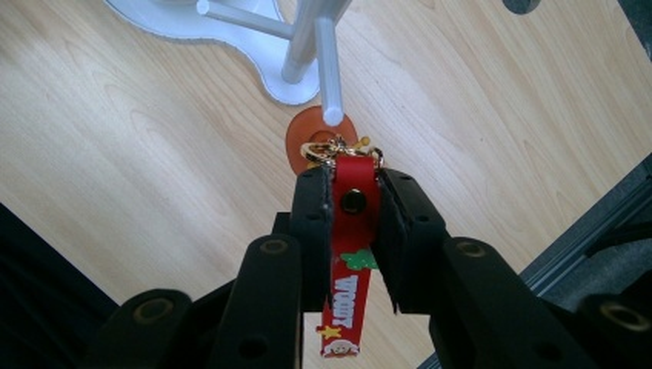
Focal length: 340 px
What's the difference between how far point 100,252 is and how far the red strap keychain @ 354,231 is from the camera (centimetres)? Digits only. 21.0
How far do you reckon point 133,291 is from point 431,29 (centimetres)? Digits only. 39.2
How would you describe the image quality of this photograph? The image is somewhat grainy and soft, although the main objects remain clearly recognisable.
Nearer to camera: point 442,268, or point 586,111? point 442,268
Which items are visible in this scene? A black gripper, a keychain with a red strap, a pale stand with protruding pegs and a light wood-grain surface are visible.
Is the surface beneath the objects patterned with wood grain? Yes, it is.
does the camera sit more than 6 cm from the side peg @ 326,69 yes
